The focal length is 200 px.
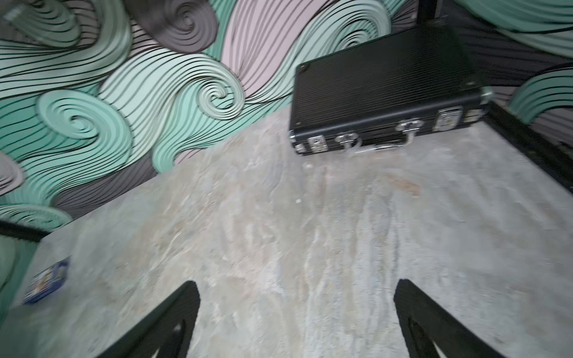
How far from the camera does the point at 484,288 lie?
0.226 metres

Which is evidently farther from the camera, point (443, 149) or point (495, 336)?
point (443, 149)

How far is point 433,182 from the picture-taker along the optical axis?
0.298m

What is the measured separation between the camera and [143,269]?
0.404m

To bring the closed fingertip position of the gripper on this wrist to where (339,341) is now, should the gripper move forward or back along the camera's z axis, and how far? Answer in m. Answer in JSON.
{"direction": "forward", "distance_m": 0.151}

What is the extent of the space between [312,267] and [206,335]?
0.614 feet

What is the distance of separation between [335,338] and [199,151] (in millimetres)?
505

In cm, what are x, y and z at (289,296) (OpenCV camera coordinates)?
(-0.1, 16.0, 29.0)

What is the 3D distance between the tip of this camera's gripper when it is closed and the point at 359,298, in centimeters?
21.1

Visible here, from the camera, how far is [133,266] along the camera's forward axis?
0.417 m

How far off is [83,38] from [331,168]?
1.625 ft

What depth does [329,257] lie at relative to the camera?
297mm

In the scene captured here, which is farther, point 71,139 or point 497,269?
point 71,139

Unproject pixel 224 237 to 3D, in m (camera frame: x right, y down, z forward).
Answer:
(-0.123, 0.104, 0.377)

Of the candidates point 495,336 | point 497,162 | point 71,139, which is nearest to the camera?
point 495,336

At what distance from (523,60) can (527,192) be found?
0.706 feet

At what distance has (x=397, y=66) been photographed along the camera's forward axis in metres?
0.345

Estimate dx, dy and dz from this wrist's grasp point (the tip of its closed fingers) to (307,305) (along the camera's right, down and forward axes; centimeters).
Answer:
(2.4, 11.4, 18.1)

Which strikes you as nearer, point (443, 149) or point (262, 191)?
point (443, 149)

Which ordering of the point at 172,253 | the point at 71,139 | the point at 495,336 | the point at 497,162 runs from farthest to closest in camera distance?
the point at 71,139 → the point at 172,253 → the point at 497,162 → the point at 495,336

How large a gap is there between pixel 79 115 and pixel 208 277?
0.439 meters

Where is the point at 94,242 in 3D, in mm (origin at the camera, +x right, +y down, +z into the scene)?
(-484, 151, 497)

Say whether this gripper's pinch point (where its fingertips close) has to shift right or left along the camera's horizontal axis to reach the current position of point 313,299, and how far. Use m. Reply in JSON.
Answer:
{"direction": "right", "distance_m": 0.032}

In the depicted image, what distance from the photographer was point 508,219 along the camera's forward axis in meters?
0.249

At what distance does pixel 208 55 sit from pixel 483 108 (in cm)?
49.2

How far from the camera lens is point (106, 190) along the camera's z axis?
0.581 meters

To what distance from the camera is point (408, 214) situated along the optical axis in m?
0.290
